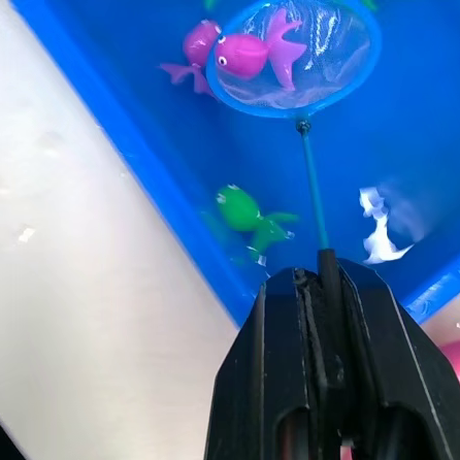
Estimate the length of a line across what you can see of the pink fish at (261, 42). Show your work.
Physical span ≈ 3.3 cm
Opposite edges: (229, 35), (303, 53)
Span in the image = √((303 - 229)² + (53 - 35)²) = 76 px
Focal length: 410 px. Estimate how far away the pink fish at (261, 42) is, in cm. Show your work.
Distance = focal length · physical span / span in the image = 410 · 3.3 / 76 = 17.8 cm
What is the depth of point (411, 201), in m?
0.198
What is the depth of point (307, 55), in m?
0.171
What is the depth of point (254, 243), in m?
0.195
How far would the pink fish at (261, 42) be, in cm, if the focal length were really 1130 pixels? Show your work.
Distance = focal length · physical span / span in the image = 1130 · 3.3 / 76 = 49.1 cm
